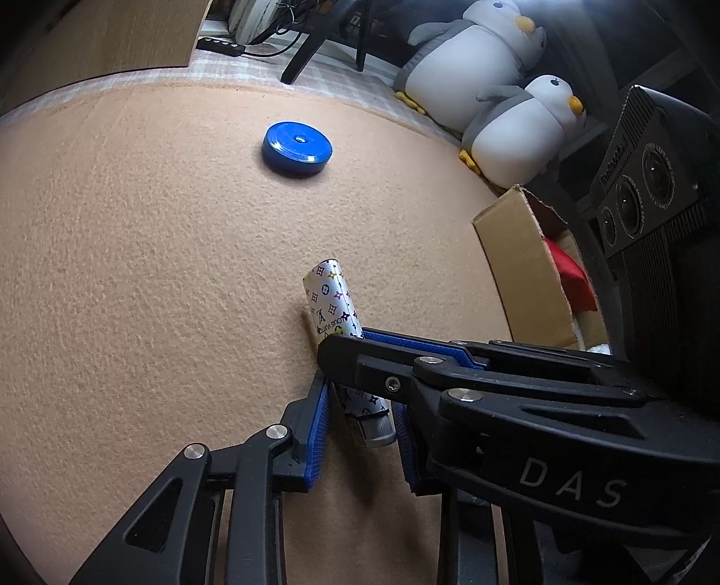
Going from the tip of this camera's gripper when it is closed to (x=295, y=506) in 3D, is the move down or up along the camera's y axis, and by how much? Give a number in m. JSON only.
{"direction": "down", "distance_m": 0.054}

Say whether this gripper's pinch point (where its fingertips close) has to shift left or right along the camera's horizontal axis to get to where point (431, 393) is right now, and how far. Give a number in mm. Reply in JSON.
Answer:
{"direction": "right", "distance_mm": 18}

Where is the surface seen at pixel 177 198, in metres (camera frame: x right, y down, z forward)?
(-0.101, -0.060, 0.119)

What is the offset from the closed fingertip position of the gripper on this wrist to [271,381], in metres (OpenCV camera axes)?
(-0.040, -0.001, -0.015)

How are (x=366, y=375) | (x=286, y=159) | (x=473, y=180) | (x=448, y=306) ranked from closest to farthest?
1. (x=366, y=375)
2. (x=286, y=159)
3. (x=448, y=306)
4. (x=473, y=180)

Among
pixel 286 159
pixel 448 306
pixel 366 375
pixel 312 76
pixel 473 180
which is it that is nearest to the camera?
pixel 366 375

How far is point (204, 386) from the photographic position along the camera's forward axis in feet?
0.328

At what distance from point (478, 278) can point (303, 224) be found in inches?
6.23

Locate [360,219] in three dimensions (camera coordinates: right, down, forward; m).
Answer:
(0.000, -0.059, 0.181)

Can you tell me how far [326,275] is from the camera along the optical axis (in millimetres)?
114

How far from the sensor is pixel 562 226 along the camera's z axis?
0.293m

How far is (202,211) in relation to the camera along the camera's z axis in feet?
0.411

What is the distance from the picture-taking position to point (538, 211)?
0.258 m

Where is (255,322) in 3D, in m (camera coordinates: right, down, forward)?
(-0.049, 0.008, 0.122)

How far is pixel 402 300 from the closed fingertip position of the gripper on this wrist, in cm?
6.3

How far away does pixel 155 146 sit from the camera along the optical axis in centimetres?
11.9

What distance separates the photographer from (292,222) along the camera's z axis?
152 mm

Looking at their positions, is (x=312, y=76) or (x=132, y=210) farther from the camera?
(x=312, y=76)

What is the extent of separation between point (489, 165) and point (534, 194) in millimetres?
337

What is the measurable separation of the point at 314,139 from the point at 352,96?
167 mm

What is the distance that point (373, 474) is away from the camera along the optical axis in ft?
0.398

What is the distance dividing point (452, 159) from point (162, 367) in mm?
370

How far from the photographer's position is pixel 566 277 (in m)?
0.214

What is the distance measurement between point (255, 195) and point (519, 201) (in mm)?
218

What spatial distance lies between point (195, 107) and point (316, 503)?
271 mm

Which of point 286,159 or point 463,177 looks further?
point 463,177
